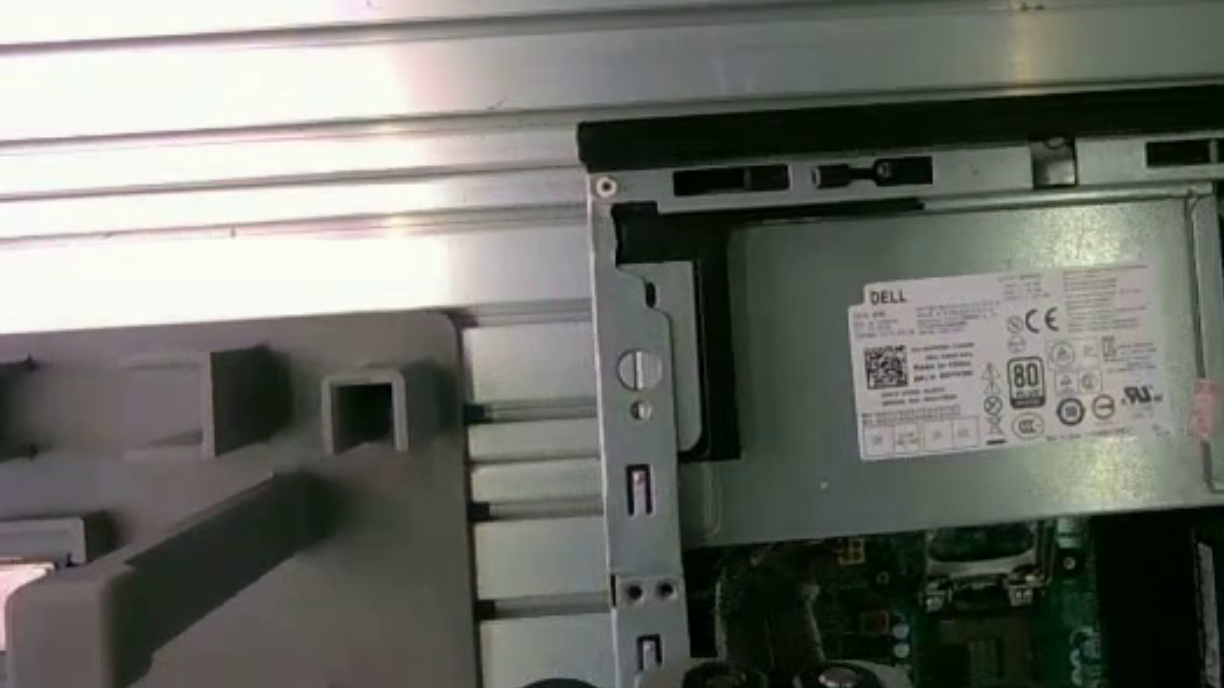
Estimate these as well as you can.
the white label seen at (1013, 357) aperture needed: 4 cm
